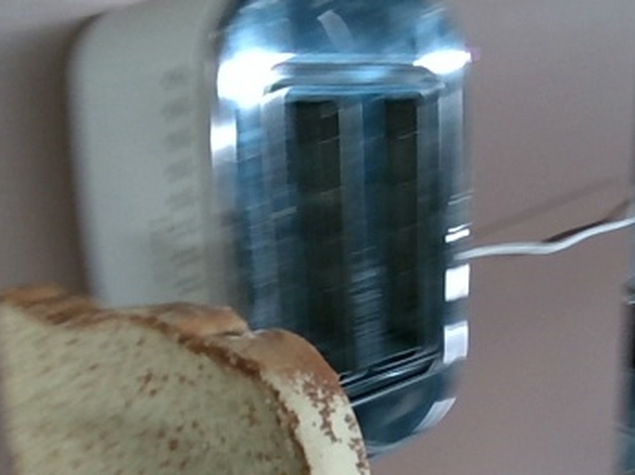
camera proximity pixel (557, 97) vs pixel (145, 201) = Pixel (145, 201)
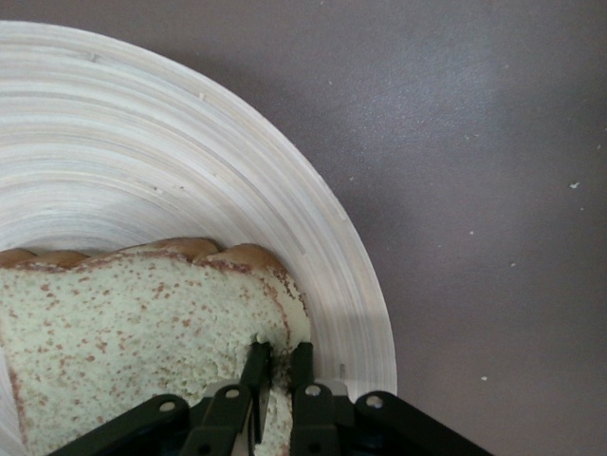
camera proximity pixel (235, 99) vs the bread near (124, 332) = Pixel (235, 99)
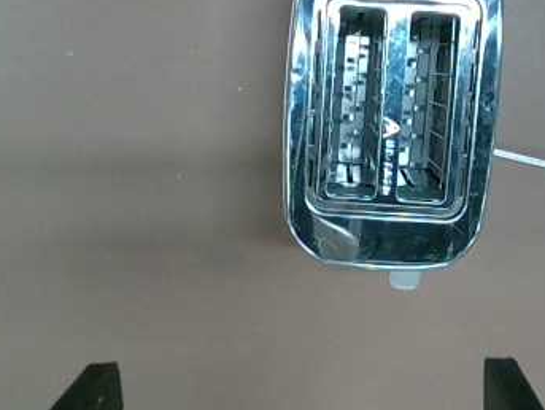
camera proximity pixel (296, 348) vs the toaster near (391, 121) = The toaster near (391, 121)
